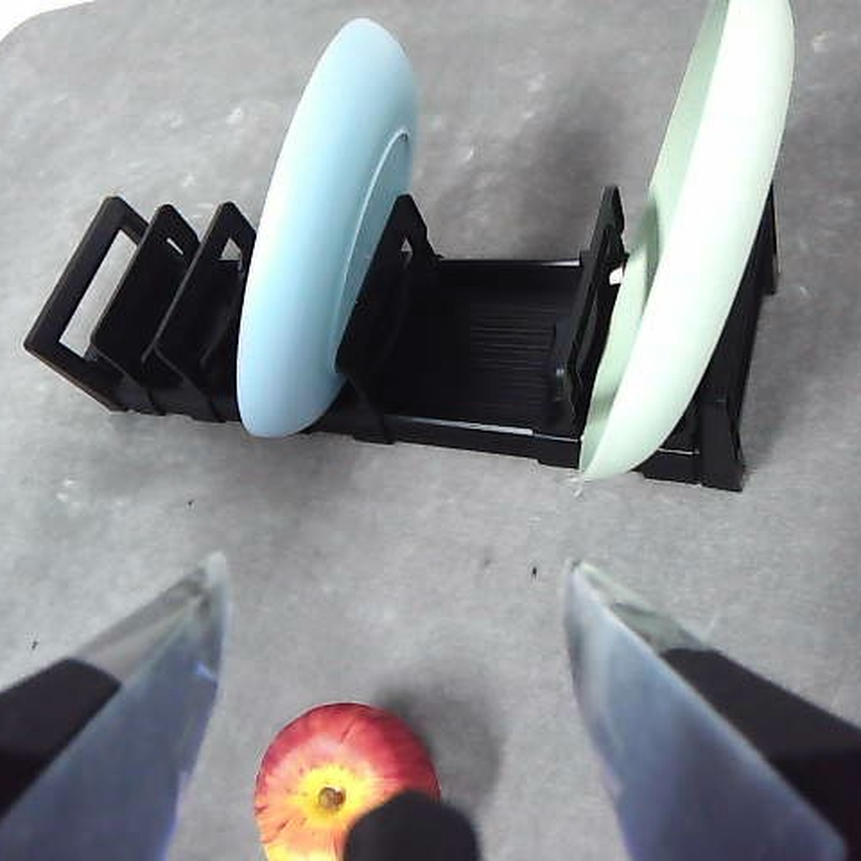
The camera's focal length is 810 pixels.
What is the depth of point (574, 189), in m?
0.476
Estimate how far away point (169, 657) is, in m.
0.103
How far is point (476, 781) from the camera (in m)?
0.345
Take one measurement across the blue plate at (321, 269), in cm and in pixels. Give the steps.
Actual size ≈ 18.2 cm
Opposite edges: (253, 435), (391, 35)
Size in the image = √((391 - 253)² + (435 - 35)²) = 423 px
